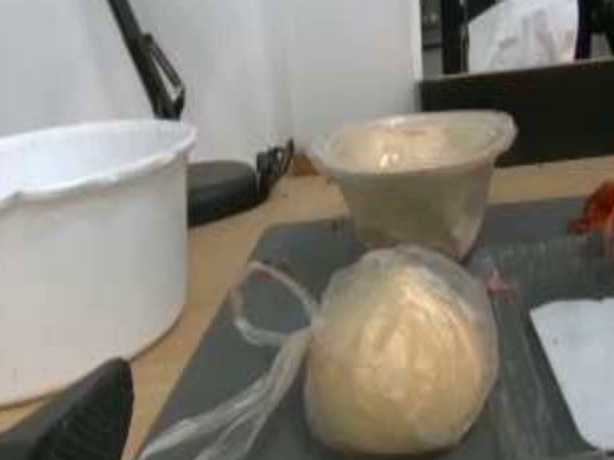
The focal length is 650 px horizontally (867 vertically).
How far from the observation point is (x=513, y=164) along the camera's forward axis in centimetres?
71.1

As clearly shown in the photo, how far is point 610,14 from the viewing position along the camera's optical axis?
1976 millimetres

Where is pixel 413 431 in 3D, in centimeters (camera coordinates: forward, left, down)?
(26.1, -4.3, 6.2)

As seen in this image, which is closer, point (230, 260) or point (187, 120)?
point (230, 260)

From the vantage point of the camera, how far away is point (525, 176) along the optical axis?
2.200 feet

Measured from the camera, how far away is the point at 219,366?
374 millimetres

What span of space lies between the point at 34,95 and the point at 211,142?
0.776 ft

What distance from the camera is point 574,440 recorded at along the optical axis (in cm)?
26.4

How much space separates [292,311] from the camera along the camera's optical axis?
429mm

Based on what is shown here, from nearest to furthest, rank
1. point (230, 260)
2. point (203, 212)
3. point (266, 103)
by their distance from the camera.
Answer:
1. point (230, 260)
2. point (203, 212)
3. point (266, 103)

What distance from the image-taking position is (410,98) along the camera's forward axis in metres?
0.779

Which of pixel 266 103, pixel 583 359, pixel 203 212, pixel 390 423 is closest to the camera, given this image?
pixel 390 423

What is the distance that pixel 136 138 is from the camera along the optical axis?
515 millimetres

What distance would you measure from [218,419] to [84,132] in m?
0.317

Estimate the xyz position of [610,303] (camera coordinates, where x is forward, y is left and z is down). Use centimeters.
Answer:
(35.6, -17.1, 3.1)

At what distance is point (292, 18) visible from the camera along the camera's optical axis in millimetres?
772

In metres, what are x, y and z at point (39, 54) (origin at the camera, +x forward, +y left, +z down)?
(0.865, 0.341, -0.167)

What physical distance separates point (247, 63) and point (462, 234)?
1.506 ft

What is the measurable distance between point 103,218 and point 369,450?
179 millimetres

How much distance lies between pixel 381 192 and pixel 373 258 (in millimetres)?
116

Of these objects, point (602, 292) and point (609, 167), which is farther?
point (609, 167)

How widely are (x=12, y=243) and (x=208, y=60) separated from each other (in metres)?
0.530

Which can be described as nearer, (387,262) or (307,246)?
(387,262)
